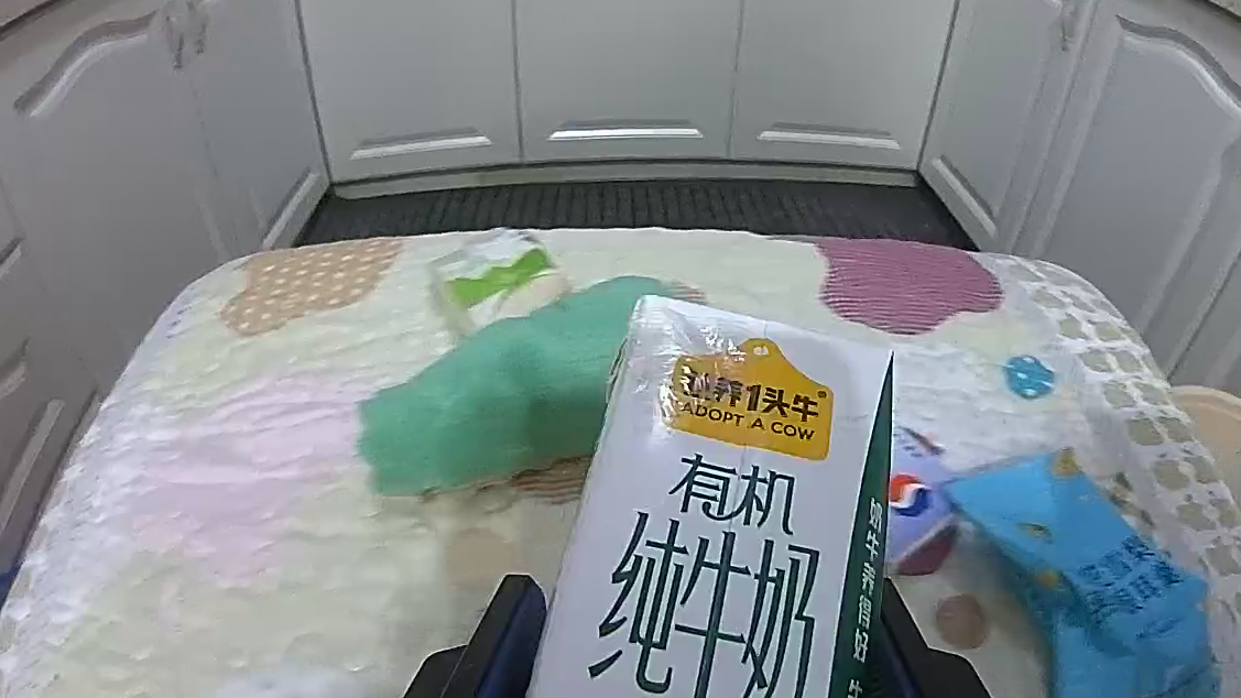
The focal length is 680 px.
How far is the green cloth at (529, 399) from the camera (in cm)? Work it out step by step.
Real size ≈ 5.6 cm
Opposite edges: (499, 321), (555, 464)
Size in pixels = sqrt((555 - 499)^2 + (464 - 321)^2) = 154 px
Distance from the camera = focal length * real size / size in pixels = 680 * 5.6 / 154 = 24.7 cm
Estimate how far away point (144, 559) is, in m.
0.21
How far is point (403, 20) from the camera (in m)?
1.09
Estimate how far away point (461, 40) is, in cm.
114.9
